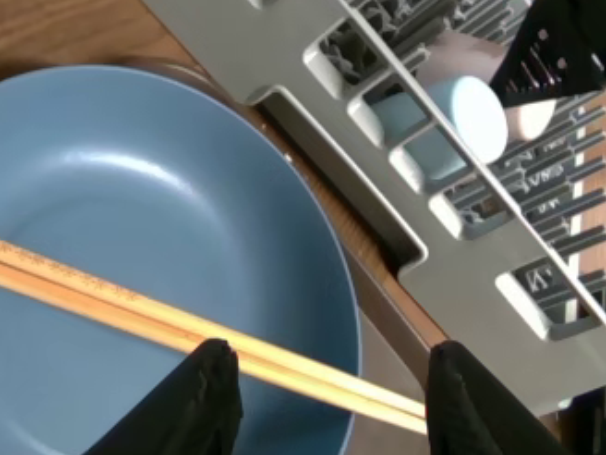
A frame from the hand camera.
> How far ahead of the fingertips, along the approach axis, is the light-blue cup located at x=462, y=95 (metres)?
0.281 m
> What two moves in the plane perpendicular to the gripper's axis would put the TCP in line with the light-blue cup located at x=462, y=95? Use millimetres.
82 mm right; 55 mm down
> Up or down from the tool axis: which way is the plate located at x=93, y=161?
down
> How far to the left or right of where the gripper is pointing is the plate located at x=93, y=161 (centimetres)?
10.9 cm left
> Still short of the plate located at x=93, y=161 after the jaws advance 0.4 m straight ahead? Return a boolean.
false
